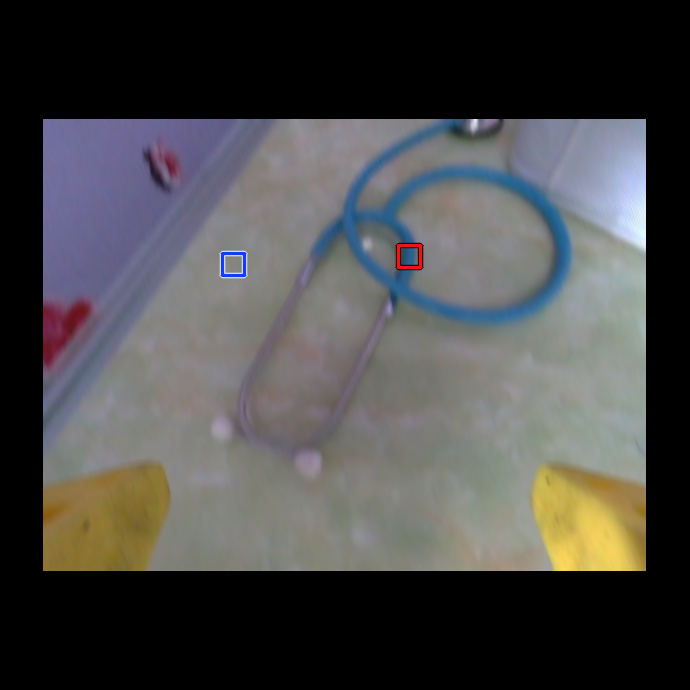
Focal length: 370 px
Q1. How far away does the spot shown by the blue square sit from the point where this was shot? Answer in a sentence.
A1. The spot shown by the blue square has a depth from the camera of 27.1 cm.

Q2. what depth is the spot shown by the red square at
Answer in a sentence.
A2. The camera is separated from the spot shown by the red square by 24.6 cm.

